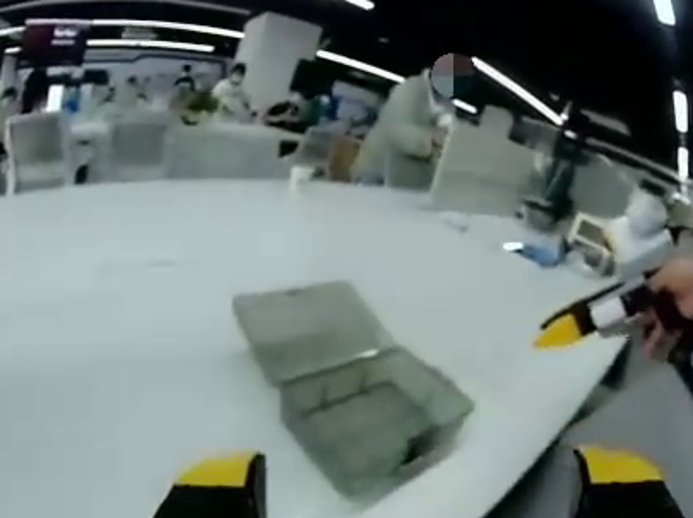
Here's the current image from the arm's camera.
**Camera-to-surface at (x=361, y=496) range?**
The depth of the surface at (x=361, y=496) is 10.3 inches.

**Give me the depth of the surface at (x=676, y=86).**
The range from the camera to the surface at (x=676, y=86) is 99.0 inches.

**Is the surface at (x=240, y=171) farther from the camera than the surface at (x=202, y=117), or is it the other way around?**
Comparing the surface at (x=240, y=171) with the surface at (x=202, y=117), the object at greater depth is the surface at (x=202, y=117).

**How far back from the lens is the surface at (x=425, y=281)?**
From the viewpoint of this photo, the surface at (x=425, y=281) is 28.9 inches away.

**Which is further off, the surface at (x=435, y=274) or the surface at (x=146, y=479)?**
Comparing how far the surface at (x=435, y=274) and the surface at (x=146, y=479) are from the camera, the farther is the surface at (x=435, y=274).

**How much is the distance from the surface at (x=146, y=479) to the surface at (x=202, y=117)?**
The straight-line distance between the surface at (x=146, y=479) and the surface at (x=202, y=117) is 130.5 inches.

